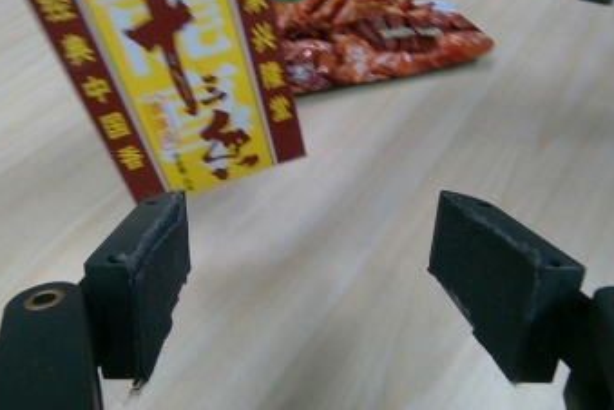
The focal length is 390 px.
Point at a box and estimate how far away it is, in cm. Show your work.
Location: (165, 75)
Endpoints: (77, 89), (277, 45)
Apparent size = sqrt((277 - 77)^2 + (89 - 45)^2) = 205 px
Physical size: about 6.8 cm
Distance = focal length * physical size / apparent size = 390 * 6.8 / 205 = 12.9 cm
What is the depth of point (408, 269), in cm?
17.0
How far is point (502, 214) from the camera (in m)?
0.086
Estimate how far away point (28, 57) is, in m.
0.281
